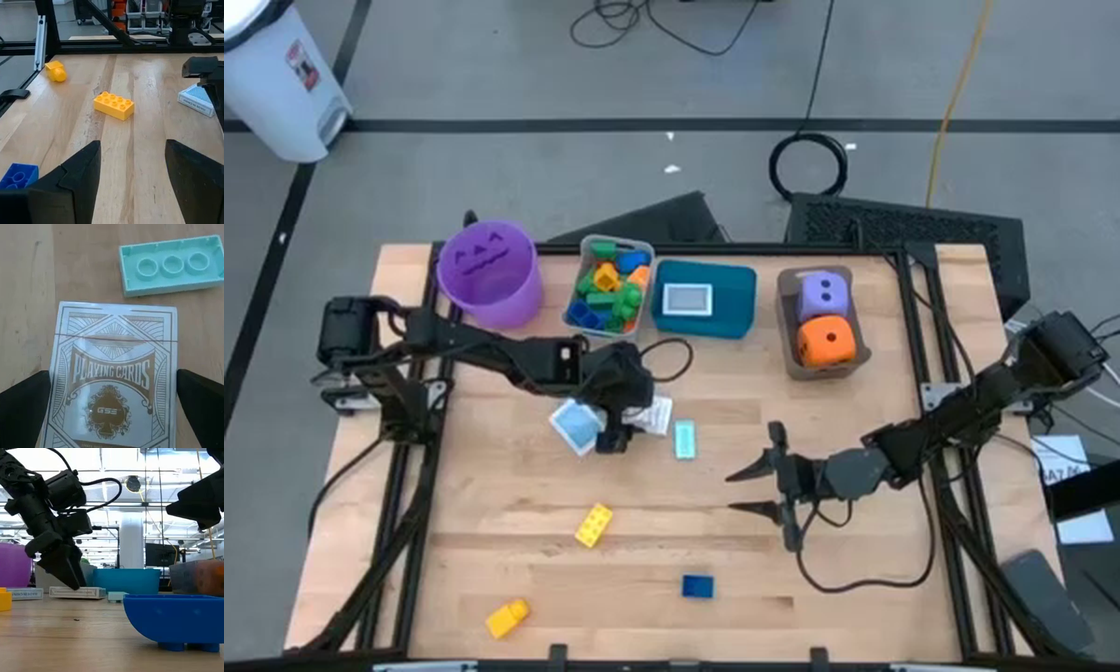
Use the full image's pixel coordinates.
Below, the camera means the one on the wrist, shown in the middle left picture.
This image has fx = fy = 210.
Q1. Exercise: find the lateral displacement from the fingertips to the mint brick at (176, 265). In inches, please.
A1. right by 1.7

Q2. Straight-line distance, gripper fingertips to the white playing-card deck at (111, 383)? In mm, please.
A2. 3

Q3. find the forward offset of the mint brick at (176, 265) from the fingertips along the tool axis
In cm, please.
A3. 4.6

